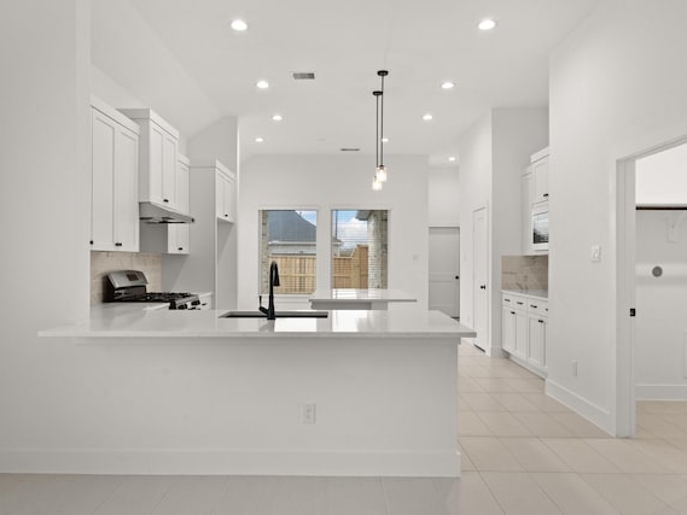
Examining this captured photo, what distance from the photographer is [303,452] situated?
2770mm

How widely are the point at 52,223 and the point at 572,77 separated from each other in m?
3.99

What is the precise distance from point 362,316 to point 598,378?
1961 millimetres

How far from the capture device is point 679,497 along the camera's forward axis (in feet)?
8.40

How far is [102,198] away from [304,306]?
569 centimetres

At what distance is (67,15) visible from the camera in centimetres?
277

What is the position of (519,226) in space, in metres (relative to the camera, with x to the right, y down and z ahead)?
(2.23, -0.40, 6.35)

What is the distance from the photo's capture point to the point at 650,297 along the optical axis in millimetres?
4253

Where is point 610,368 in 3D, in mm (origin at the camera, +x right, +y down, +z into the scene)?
(1881, 784, 3548)

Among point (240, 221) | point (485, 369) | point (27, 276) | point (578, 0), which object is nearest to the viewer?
point (27, 276)

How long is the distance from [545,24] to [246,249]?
6.23 metres

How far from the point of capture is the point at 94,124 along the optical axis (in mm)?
3329

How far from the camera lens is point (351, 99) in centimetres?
589

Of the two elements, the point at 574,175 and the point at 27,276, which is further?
the point at 574,175

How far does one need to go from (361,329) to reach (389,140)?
5.86m

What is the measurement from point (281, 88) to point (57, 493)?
4387mm

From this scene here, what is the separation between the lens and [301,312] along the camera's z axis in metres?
3.38

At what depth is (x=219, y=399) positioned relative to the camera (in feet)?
9.11

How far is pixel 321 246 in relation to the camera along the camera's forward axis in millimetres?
8932

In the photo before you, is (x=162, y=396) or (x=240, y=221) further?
(x=240, y=221)

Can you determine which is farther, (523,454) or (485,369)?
(485,369)

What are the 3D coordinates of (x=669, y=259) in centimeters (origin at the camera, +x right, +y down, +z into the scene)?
(276, 2, 427)

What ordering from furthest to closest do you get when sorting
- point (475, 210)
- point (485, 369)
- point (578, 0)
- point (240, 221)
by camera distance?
1. point (240, 221)
2. point (475, 210)
3. point (485, 369)
4. point (578, 0)
